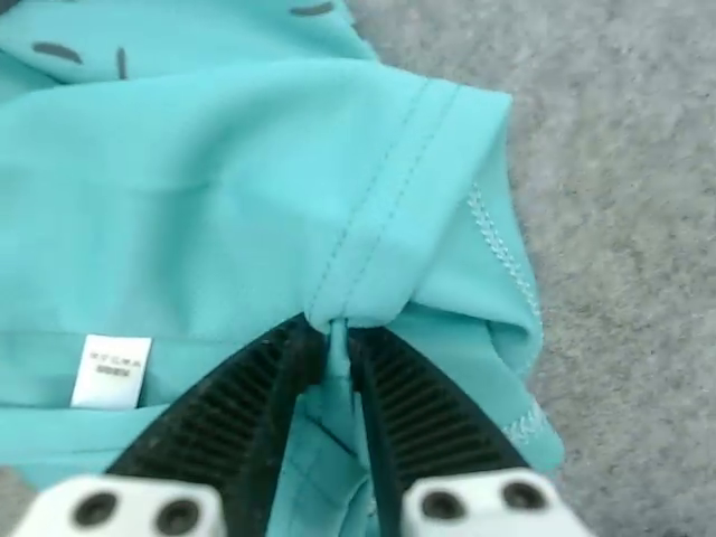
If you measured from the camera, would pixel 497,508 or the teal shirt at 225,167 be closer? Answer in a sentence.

That would be pixel 497,508.

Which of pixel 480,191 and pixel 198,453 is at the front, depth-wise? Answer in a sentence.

Pixel 198,453 is closer to the camera.

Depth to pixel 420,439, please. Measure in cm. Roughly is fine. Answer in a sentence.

It's 9 cm away.

